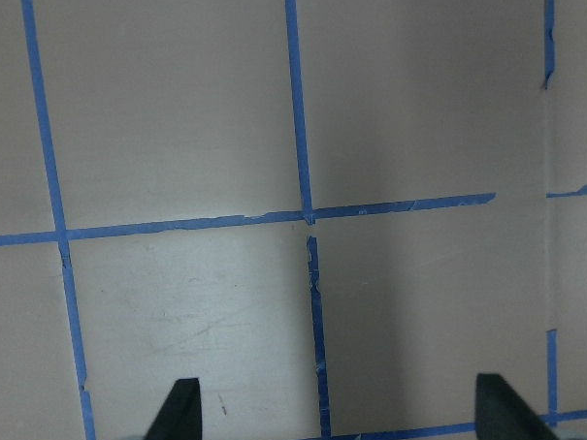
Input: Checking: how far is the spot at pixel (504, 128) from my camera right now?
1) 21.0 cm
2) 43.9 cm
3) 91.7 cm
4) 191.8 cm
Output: 2
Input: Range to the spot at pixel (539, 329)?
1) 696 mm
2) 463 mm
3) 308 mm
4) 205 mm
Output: 2
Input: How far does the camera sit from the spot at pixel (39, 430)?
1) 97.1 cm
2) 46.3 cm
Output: 2
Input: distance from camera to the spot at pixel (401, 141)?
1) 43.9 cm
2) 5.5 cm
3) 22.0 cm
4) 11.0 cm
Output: 1
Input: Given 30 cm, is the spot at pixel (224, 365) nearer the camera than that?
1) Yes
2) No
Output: 2
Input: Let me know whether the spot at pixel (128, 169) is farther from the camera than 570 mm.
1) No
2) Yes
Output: 1
